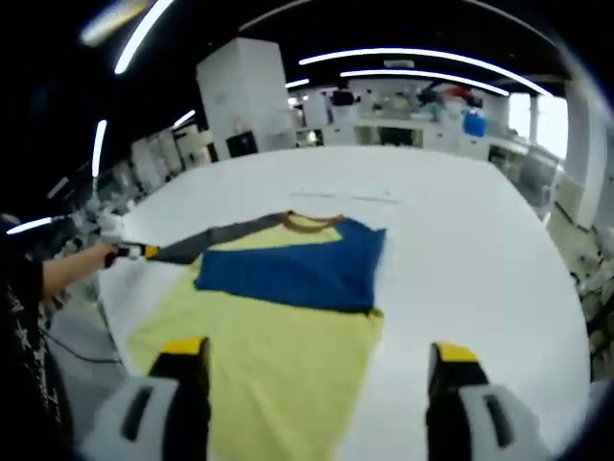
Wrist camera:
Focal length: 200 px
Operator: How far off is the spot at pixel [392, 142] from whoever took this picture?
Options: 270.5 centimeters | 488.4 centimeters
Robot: 270.5 centimeters
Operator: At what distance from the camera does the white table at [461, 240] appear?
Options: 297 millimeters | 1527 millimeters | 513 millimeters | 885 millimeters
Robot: 297 millimeters
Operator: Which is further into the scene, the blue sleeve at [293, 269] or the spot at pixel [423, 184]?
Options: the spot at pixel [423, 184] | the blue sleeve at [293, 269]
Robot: the spot at pixel [423, 184]
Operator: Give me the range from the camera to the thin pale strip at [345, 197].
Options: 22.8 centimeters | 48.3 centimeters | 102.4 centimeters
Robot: 48.3 centimeters
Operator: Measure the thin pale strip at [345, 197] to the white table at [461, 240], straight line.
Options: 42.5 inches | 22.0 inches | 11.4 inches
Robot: 11.4 inches
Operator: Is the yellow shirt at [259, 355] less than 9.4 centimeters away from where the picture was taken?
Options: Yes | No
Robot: No
